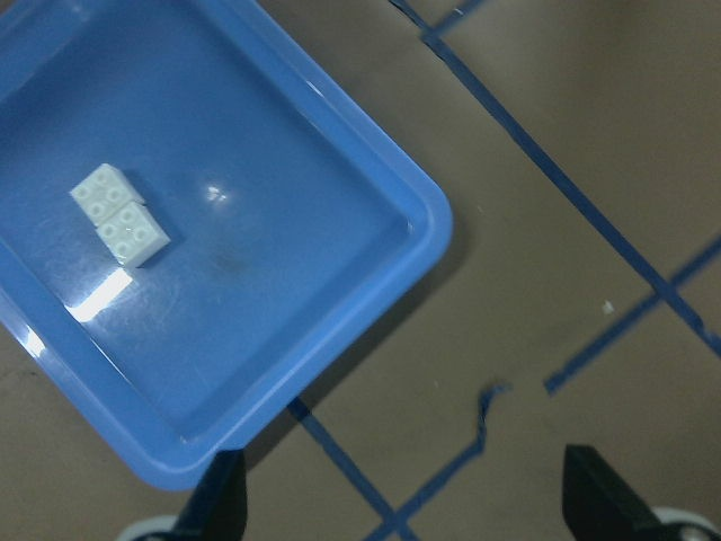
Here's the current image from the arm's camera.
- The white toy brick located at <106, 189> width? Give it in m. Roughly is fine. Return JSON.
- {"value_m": 0.04}
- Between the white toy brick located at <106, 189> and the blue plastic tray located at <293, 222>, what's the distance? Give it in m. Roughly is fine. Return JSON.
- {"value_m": 0.13}
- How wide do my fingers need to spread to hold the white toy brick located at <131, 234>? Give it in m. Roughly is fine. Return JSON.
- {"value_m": 0.04}
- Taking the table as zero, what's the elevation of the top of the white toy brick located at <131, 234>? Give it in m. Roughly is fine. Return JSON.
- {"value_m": 0.02}
